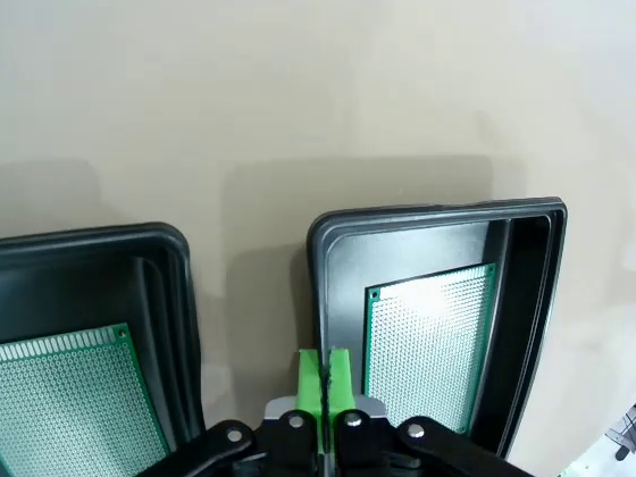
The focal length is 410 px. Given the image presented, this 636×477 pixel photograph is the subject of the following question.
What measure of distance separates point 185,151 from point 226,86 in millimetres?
26

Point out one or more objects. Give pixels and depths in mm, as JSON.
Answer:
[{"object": "flat green BCB", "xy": [59, 407], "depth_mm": 127}]

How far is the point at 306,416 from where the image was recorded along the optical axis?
0.106m

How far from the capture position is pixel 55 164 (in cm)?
11.3

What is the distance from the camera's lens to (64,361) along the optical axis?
125 mm

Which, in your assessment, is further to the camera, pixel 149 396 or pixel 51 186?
pixel 149 396

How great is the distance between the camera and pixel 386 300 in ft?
0.552

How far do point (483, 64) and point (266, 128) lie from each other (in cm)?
11.7

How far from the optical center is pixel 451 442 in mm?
95

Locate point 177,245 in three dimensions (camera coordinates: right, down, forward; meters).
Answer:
(-0.038, 0.002, 0.106)

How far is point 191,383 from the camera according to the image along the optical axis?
12.4 cm

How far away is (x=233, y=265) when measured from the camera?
15.0 centimetres

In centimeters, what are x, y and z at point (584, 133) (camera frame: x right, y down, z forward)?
(18.3, -7.4, 23.4)

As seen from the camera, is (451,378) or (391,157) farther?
(451,378)

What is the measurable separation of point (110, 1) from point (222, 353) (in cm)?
13.7

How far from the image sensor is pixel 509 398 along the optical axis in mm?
195

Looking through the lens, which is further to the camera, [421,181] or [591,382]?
[591,382]

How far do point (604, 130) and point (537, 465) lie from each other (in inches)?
13.68
